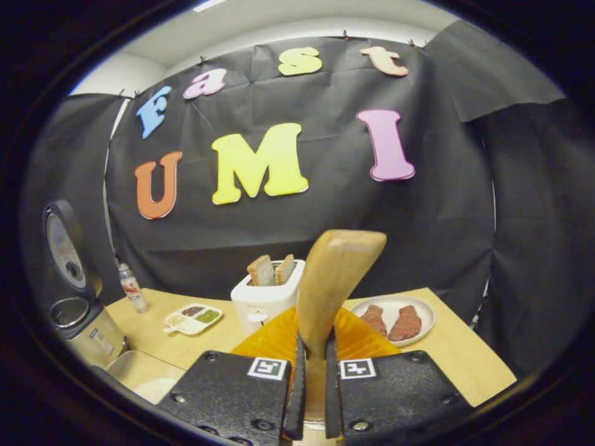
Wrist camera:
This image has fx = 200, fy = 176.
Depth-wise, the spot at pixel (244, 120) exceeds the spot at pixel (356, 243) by 591 millimetres.
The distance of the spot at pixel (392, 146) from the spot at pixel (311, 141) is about 284 millimetres.
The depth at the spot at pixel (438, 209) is 602 millimetres.
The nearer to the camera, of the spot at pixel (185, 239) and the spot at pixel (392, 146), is the spot at pixel (392, 146).
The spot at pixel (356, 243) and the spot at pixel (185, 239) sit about 780 millimetres from each other.
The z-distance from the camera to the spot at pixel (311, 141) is 644 millimetres.
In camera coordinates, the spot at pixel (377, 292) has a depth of 657 millimetres.
